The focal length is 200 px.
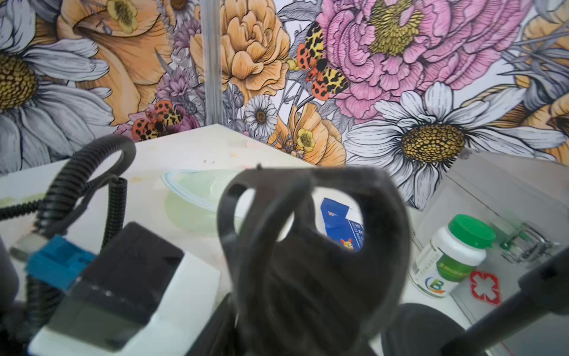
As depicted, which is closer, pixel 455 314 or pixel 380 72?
pixel 455 314

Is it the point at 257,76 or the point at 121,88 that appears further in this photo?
the point at 257,76

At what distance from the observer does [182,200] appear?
0.350 meters

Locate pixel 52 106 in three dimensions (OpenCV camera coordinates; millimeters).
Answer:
(-443, -146, 389)

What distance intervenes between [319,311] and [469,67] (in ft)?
1.581

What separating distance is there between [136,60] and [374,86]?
1.824ft

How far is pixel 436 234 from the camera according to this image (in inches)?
10.29

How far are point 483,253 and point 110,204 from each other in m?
0.377

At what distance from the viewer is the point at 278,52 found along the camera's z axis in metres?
0.522

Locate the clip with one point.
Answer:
[525, 242]

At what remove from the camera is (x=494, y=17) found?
12.35 inches

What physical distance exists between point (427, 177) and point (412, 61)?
0.228 metres

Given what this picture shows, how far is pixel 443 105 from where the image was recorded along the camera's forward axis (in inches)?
15.13

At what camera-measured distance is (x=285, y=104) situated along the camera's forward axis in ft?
1.862

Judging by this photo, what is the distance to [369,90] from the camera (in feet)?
1.448

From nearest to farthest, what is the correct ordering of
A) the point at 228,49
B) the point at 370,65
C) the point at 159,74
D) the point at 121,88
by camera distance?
the point at 370,65, the point at 121,88, the point at 159,74, the point at 228,49

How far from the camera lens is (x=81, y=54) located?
0.398m

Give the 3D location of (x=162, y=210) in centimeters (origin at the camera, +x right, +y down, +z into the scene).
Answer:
(-19.0, 3.7, 32.4)
